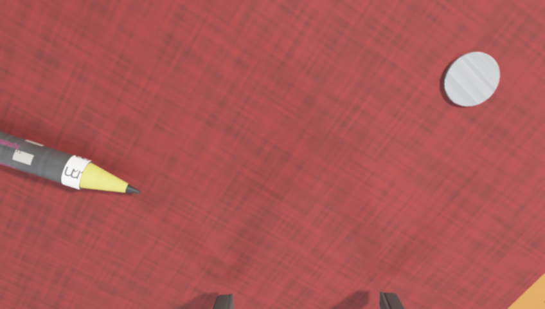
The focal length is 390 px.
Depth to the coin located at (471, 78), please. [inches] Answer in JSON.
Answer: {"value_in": 6.1}
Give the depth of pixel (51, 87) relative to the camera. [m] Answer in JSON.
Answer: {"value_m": 0.160}
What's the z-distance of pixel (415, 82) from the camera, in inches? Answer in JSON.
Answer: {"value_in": 6.2}
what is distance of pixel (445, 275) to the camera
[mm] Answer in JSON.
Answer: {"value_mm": 191}
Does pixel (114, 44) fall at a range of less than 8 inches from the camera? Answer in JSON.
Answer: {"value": true}
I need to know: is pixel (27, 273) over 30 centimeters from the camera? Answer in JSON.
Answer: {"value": false}
